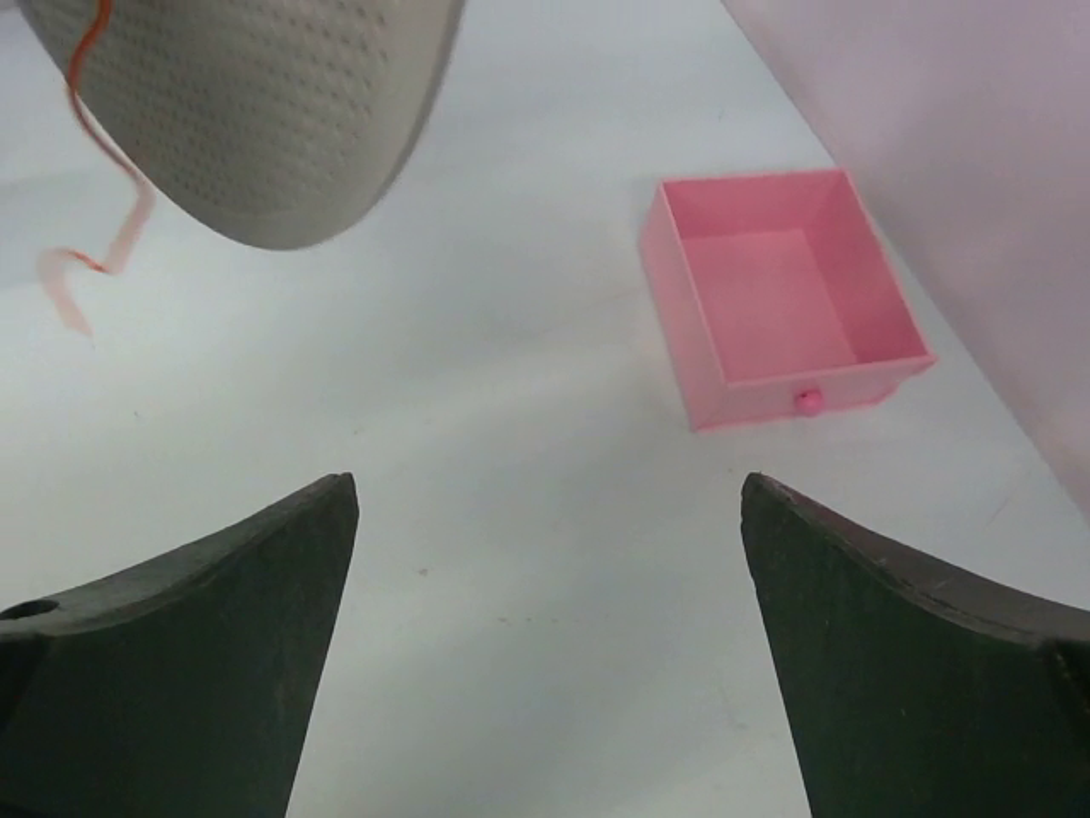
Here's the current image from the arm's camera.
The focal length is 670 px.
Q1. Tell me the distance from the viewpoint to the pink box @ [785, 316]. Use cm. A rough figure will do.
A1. 52

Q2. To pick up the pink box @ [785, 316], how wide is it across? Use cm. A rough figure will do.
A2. 16

